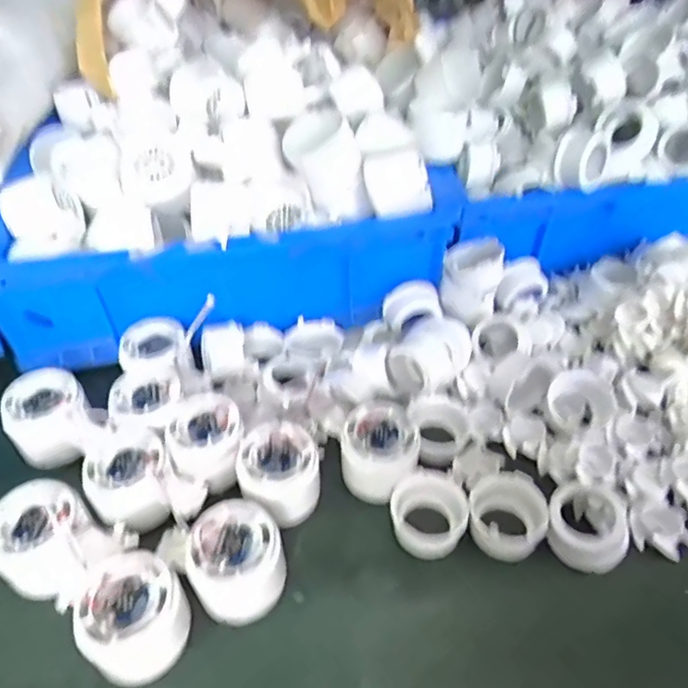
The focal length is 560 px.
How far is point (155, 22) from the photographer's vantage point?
0.583 meters

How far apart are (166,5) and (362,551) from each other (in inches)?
24.76

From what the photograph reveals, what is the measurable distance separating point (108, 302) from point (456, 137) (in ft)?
1.199

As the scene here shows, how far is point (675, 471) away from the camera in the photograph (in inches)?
16.41

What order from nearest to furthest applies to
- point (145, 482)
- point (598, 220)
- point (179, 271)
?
point (145, 482) < point (179, 271) < point (598, 220)

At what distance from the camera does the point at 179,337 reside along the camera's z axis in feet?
1.600

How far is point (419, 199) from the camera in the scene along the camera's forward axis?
500mm

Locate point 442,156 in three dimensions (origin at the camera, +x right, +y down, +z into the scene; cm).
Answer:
(10.2, -19.4, 57.6)

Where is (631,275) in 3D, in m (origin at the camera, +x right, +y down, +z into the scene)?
(0.271, -0.065, 0.523)

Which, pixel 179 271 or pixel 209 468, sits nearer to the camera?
pixel 209 468

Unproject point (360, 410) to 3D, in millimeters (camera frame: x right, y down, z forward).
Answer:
(13, 52, 429)

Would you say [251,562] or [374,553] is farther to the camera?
[374,553]

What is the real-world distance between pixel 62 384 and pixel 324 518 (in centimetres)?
23.5

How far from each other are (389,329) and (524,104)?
0.280m

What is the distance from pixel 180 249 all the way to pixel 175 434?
150mm

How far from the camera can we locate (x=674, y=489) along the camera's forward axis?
411mm

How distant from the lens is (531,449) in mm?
452

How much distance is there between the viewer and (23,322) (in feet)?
1.576

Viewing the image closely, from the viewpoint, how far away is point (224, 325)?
505mm

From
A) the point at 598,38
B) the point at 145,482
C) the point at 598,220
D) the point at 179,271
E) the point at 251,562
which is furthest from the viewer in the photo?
the point at 598,38

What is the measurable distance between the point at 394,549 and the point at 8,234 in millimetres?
424

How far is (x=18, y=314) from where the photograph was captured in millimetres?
474

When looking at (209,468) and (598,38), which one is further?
(598,38)
